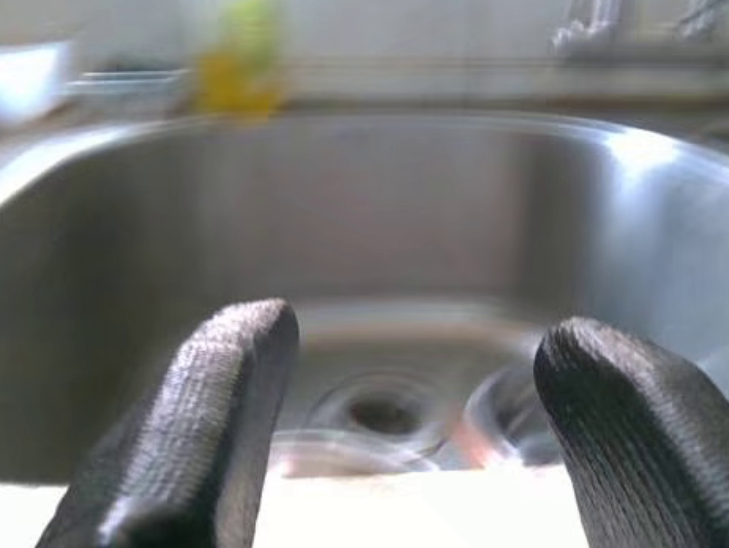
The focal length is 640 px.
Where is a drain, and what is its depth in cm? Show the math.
Position in the image: (395, 408)
Edges: (328, 392), (446, 421)
Span in pixels = √((446 - 328)² + (421 - 392)²) = 122 px
Actual span ≈ 9.9 cm
Depth = focal length × actual span / span in pixels = 640 × 9.9 / 122 = 51.9 cm
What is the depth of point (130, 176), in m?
0.469
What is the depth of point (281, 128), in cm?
53.8
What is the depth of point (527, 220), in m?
0.560
